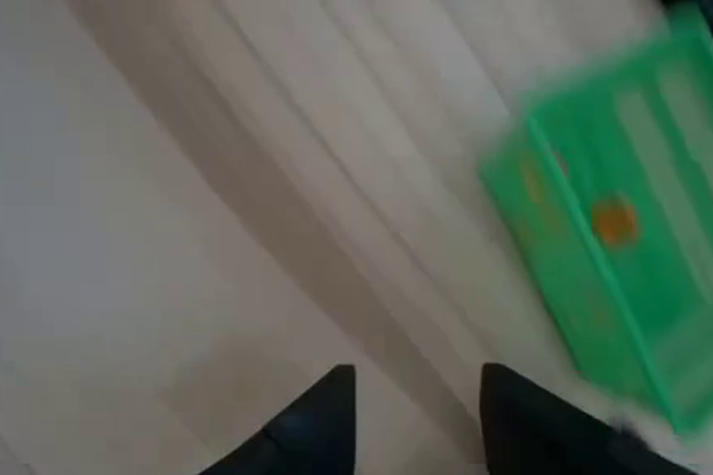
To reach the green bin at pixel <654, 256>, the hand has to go right.
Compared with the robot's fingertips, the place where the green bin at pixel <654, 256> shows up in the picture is higher.
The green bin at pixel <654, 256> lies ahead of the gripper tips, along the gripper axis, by 0.167m.
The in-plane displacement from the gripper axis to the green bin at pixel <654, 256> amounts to 0.139m to the right and 0.023m down.
